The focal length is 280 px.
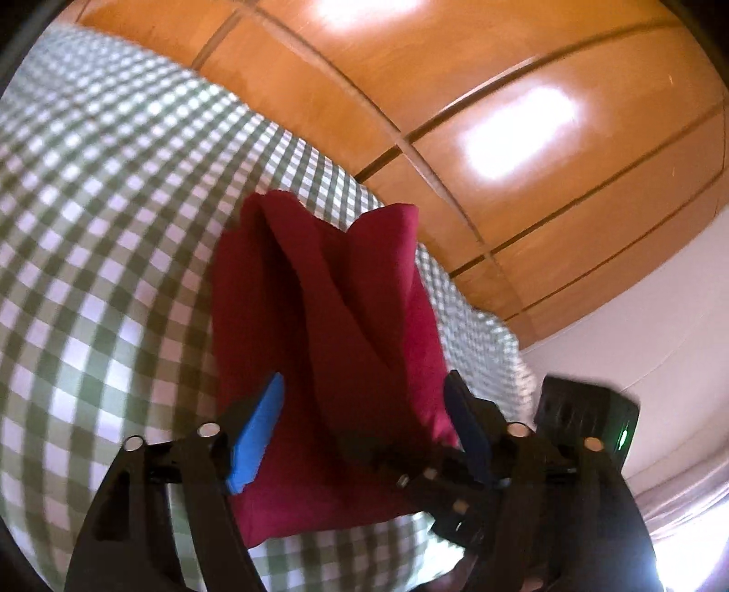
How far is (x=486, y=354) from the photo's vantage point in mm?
640

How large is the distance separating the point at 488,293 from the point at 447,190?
0.392m

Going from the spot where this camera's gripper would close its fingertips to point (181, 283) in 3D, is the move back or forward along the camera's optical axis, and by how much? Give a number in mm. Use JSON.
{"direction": "forward", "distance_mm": 28}

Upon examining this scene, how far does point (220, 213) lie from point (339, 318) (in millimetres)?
151

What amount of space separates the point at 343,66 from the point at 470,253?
50.6cm

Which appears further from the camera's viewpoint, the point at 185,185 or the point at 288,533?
the point at 185,185

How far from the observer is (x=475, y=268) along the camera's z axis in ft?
2.257

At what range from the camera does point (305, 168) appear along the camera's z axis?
35.0 centimetres

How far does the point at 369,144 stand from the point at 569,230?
0.564 m

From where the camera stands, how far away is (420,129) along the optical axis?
0.396 m

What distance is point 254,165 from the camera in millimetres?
271

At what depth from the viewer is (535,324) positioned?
3.089 ft

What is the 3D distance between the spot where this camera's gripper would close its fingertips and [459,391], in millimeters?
51

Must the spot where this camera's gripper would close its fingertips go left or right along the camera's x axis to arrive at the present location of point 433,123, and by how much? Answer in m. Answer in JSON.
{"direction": "right", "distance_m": 0.120}

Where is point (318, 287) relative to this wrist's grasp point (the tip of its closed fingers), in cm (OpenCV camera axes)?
(-2.4, -4.4, 3.0)

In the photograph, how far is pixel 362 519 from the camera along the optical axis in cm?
14.3

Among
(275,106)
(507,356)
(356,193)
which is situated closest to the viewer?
(275,106)

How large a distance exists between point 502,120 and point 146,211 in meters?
0.525

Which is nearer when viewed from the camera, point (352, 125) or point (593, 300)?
point (352, 125)

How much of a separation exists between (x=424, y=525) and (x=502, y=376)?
23.30 inches

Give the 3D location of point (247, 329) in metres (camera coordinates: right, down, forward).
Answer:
(-0.073, 0.016, 0.170)

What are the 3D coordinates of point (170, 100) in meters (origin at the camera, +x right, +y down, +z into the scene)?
(-0.217, -0.231, 0.199)

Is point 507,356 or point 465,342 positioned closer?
point 465,342

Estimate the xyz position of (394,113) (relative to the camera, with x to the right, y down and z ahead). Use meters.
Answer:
(0.052, -0.300, 0.368)

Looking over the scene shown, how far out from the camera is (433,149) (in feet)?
1.406

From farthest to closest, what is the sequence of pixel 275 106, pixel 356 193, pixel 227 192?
pixel 356 193 → pixel 275 106 → pixel 227 192

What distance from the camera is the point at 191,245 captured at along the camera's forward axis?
0.580 feet
